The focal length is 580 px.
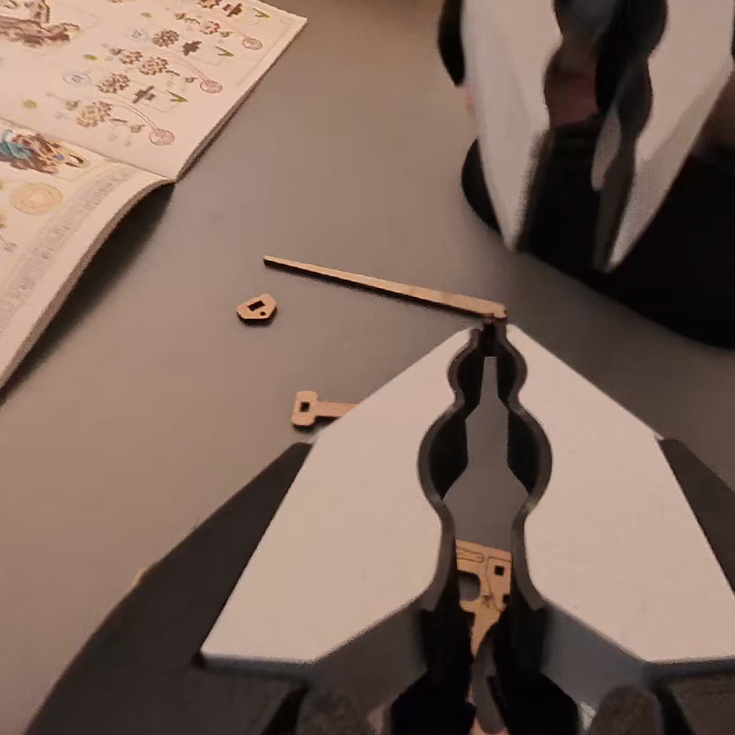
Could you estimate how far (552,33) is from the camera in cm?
13.5

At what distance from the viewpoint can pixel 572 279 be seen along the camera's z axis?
27.7 cm

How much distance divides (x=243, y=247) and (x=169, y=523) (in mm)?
119

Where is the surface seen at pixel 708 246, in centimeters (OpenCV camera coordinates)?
(17.8, -6.4, 27.3)

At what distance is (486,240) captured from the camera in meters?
0.284

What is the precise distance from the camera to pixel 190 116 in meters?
0.299

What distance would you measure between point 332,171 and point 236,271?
7.7 centimetres

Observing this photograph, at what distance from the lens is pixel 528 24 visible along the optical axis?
0.446ft

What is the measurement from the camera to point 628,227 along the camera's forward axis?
13.0 centimetres

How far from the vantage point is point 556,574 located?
2.73 inches

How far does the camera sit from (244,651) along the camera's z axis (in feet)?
0.226

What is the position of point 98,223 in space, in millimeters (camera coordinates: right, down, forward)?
(-92, -53, 242)

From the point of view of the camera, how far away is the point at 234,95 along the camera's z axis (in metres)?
0.313

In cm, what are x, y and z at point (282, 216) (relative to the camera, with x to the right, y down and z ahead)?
(-3.3, -6.7, 27.6)
